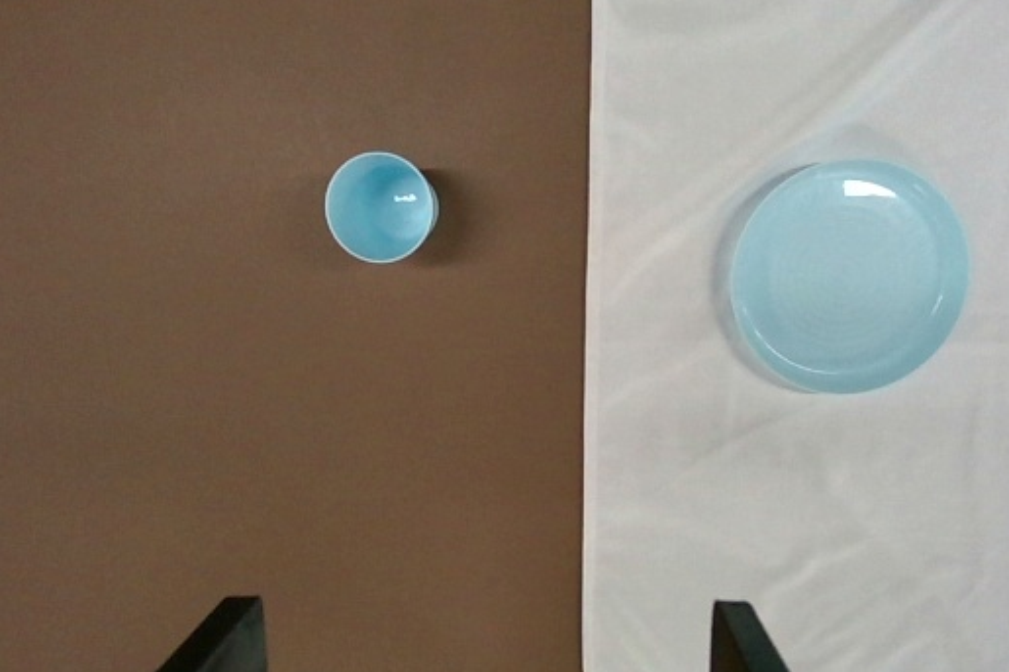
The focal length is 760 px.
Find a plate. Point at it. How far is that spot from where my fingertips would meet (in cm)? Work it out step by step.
Where the fingertips would meet: pixel (487, 644), depth ≈ 16.4 cm
Plate: pixel (849, 281), depth ≈ 59.9 cm
Ahead = object depth - fingertip depth = 59.9 - 16.4 = 43.5 cm
Right of the fingertips ≈ 25.9 cm
Down from the fingertips ≈ -12.2 cm
Total distance = √(ahead² + right² + down²) = √(43.5² + 25.9² + (-12.2)²) = 52.1 cm
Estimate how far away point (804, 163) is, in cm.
58.9
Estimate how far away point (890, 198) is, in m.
0.59
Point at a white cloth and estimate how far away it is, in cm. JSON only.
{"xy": [935, 535], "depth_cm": 64.1}
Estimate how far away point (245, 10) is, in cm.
58.5
